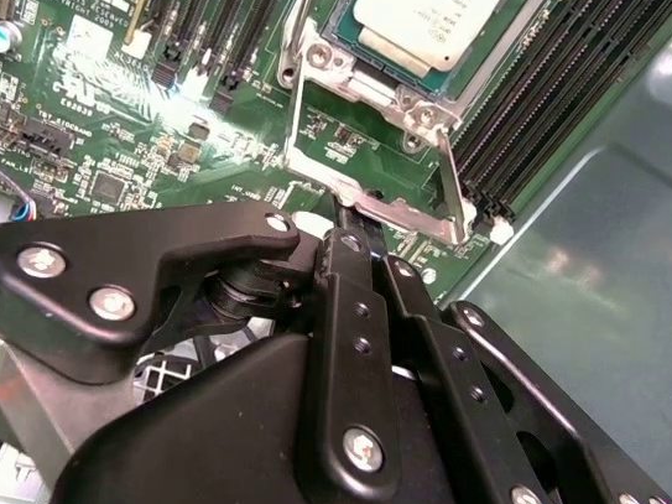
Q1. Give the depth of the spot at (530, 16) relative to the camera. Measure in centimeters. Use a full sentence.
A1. Relative to the camera, the spot at (530, 16) sits at a depth of 17.4 centimeters.

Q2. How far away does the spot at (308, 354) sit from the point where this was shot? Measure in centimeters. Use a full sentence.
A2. The range from the camera to the spot at (308, 354) is 8.5 centimeters.

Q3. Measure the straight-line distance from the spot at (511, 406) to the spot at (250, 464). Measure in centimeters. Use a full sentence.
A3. The real-world distance between the spot at (511, 406) and the spot at (250, 464) is approximately 6.7 centimeters.

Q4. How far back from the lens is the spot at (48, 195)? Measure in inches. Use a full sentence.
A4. The estimated depth of the spot at (48, 195) from the camera is 7.5 inches.

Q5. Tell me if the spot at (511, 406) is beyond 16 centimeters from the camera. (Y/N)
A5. N.

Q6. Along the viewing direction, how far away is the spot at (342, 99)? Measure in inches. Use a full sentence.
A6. Measured from the camera, the spot at (342, 99) is 7.2 inches away.

